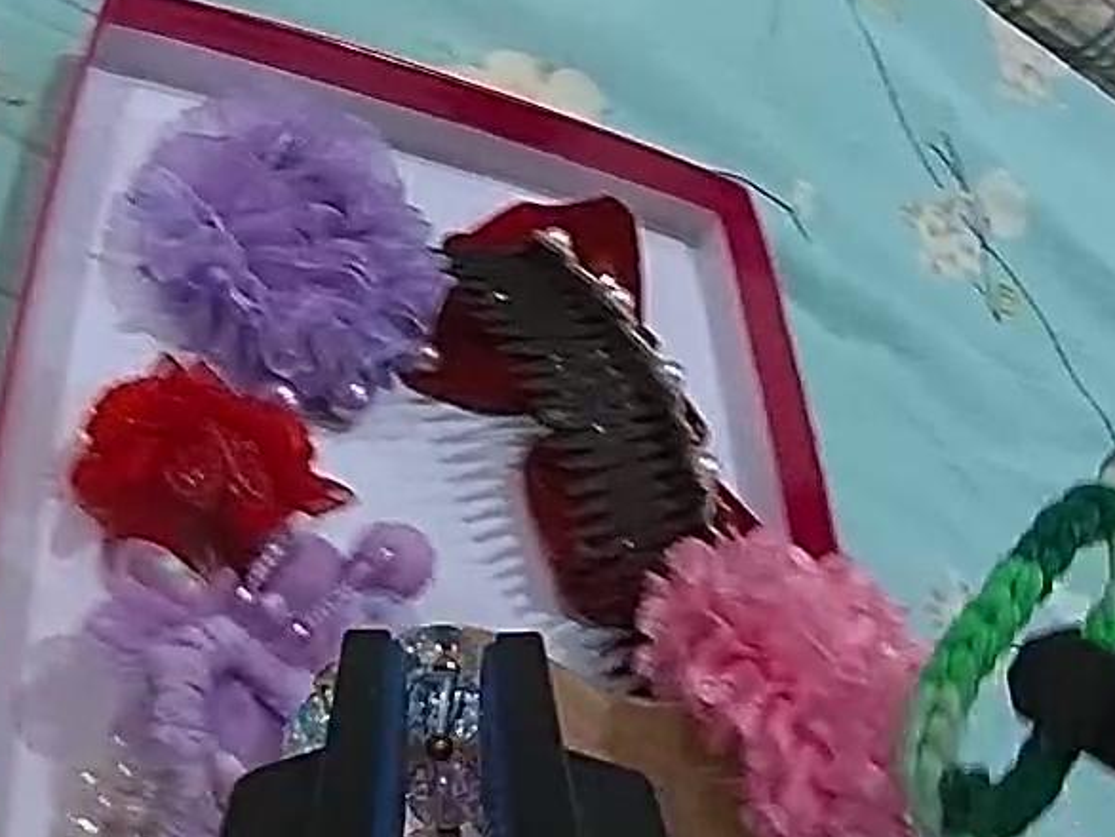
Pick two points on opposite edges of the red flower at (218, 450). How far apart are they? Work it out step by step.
Actual size ≈ 4.6 cm
Opposite edges: (103, 530), (282, 408)
Apparent size = √((282 - 103)² + (530 - 408)²) = 217 px
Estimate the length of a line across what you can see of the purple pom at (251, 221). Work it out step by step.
Actual size ≈ 8.2 cm
Opposite edges: (148, 154), (427, 335)
Apparent size = √((427 - 148)² + (335 - 154)²) = 333 px
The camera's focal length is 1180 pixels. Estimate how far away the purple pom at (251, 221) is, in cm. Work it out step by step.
Depth = focal length · actual size / apparent size = 1180 · 8.2 / 333 = 29.1 cm
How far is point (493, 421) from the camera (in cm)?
30.7
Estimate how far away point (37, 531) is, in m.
0.235
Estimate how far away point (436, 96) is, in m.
0.338
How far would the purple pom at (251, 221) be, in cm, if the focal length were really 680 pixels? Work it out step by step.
Depth = focal length · actual size / apparent size = 680 · 8.2 / 333 = 16.7 cm
